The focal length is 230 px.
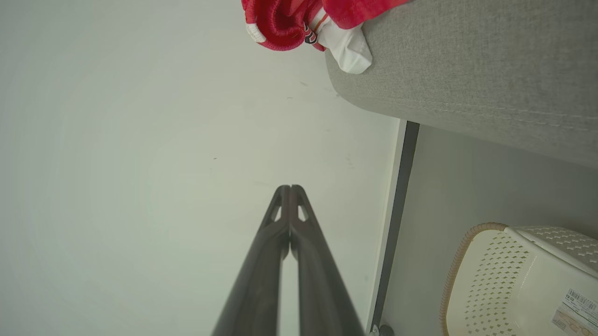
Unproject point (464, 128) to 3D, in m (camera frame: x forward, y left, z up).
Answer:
(0.195, -0.148, 0.052)

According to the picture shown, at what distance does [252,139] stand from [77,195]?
0.511m

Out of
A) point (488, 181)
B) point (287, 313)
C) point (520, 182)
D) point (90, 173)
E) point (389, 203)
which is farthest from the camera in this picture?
point (287, 313)

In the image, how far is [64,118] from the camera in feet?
1.698

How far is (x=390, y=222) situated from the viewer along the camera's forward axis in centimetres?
79.4

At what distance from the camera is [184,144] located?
600 millimetres

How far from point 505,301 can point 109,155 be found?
978mm

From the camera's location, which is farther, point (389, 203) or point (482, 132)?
point (389, 203)

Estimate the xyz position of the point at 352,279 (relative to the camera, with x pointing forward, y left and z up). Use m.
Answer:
(0.901, -0.217, -0.370)

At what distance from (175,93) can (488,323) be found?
872mm

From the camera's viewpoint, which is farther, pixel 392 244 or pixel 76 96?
pixel 392 244

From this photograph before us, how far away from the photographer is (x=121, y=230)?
2.205 feet

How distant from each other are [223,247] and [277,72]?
56.5cm

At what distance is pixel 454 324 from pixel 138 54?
90.4 centimetres

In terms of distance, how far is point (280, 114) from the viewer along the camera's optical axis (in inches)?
23.65

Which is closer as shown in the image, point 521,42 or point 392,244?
point 521,42

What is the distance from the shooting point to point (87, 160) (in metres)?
0.571

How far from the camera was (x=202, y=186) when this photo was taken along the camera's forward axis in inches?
25.87

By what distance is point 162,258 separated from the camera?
73.8 centimetres

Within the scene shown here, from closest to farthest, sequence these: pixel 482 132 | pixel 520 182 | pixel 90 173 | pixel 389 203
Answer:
pixel 482 132, pixel 520 182, pixel 90 173, pixel 389 203

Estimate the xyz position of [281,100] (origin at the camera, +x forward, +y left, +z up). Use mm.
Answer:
(587, 44, 227)

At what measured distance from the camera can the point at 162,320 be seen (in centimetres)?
86.3

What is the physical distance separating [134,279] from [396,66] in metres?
0.955
